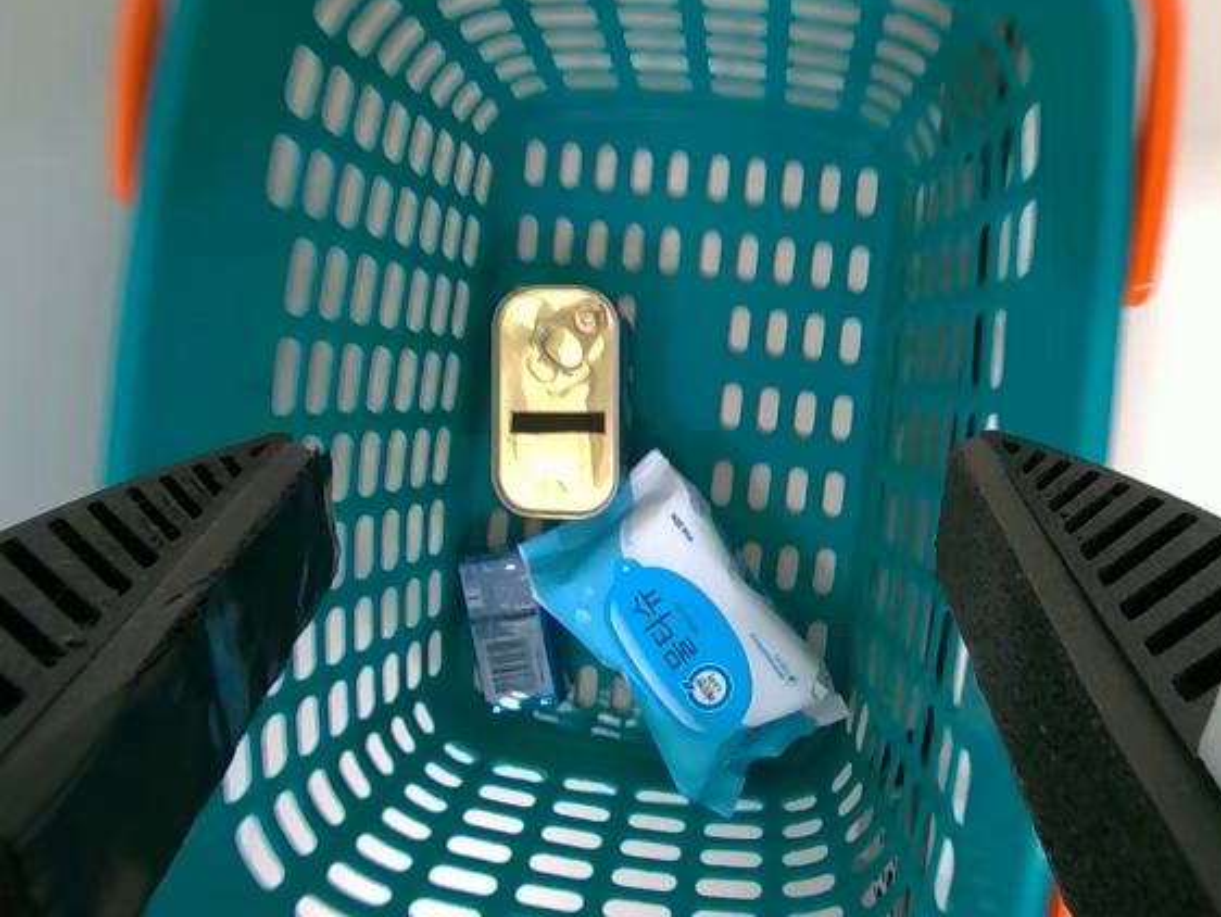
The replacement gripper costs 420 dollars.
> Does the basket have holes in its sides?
Yes, its sides are covered in rows of holes.
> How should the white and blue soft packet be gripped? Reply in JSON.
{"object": "white and blue soft packet", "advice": "Grip it gently across the middle and avoid tearing the wrapper."}
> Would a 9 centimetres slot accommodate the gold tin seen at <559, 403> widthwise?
Yes.
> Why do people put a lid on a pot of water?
A lid traps heat, so the water boils faster.
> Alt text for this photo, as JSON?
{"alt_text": "View from above into a teal plastic basket holding a gold-topped tin, a white and blue packet and a small blue package, with dark gripper fingers on both sides."}
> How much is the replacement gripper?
The replacement gripper costs 420 dollars.
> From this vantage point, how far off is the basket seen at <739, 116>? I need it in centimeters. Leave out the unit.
41.2
